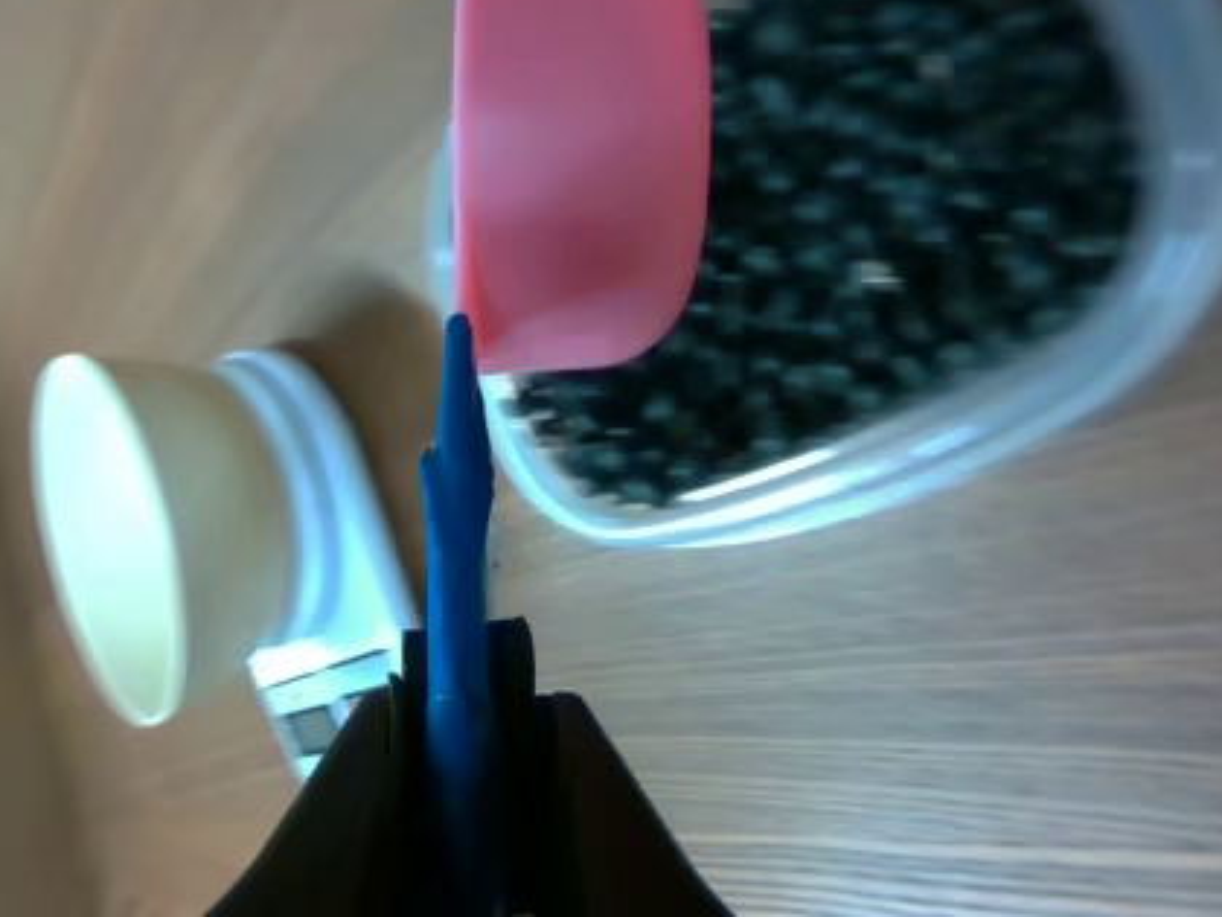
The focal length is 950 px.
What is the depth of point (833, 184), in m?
0.196
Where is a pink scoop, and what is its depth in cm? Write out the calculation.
Pixel: (583, 16)
Opposite edges: (455, 133), (708, 133)
Span in pixels = 708 − 455 = 253 px
Real span ≈ 3.5 cm
Depth = focal length × real span / span in pixels = 950 × 3.5 / 253 = 13.1 cm
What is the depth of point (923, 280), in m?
0.186
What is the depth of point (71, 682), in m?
0.944
